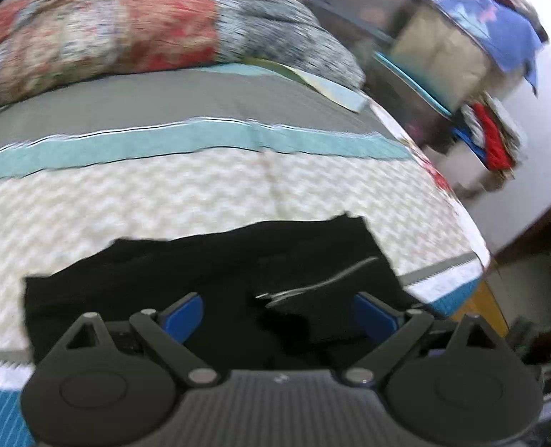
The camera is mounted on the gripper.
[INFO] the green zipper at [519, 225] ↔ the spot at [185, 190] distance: can't see any green zipper
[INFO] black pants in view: 1
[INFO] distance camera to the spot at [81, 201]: 11.5 inches
